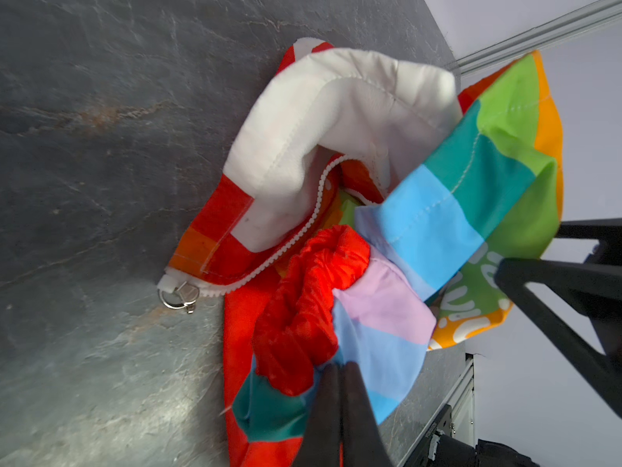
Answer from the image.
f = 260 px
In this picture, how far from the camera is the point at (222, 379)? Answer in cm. 18.3 cm
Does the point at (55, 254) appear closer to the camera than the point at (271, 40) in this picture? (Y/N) Y
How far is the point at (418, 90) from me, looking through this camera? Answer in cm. 10.6 cm
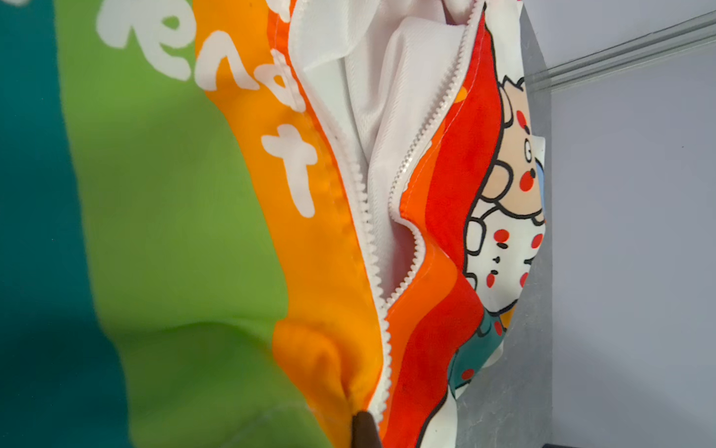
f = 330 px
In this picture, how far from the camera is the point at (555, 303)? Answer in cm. 64.8 cm
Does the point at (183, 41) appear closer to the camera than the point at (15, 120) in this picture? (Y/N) N
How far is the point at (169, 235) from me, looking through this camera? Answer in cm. 8.7 cm
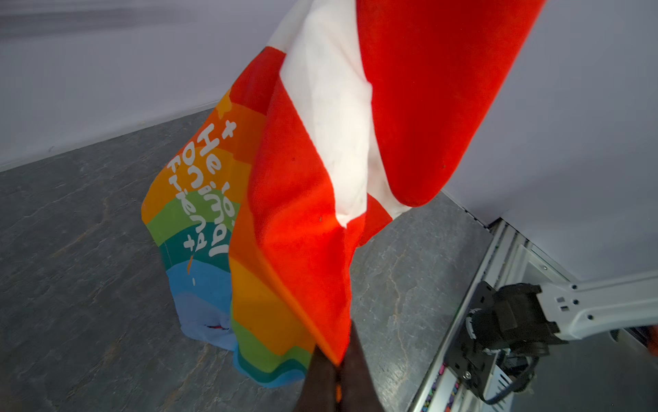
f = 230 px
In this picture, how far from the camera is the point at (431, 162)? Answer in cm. 10.3 cm
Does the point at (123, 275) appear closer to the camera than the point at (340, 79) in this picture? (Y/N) N
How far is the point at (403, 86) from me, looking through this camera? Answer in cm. 9.0 cm
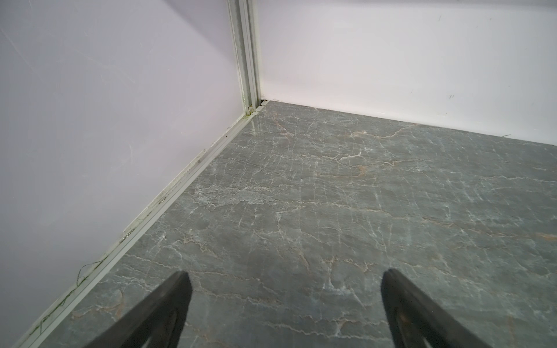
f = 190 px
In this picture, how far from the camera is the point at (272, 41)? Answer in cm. 40.4 cm
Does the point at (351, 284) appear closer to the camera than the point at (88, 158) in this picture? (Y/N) Y
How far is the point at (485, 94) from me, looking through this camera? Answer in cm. 33.0 cm
